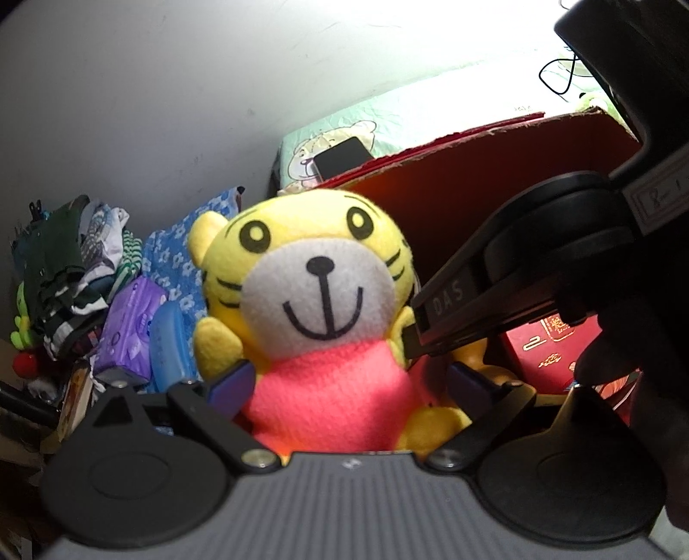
1. Quick one: depth of the purple pack at (x=129, y=327) (cm)? No need to be exact. Reply in plain English.
That's 35 cm.
2. how far away is the phone at (x=342, y=157) from the camera in this shot
Measure in cm. No need to be exact. Reply in plain English.
I'd estimate 41 cm.
3. distance from the yellow tiger plush at (x=321, y=310) to the red cardboard box at (x=486, y=189) (cm)? No need to be exact. Reply in plain English.
About 15 cm, straight-line.
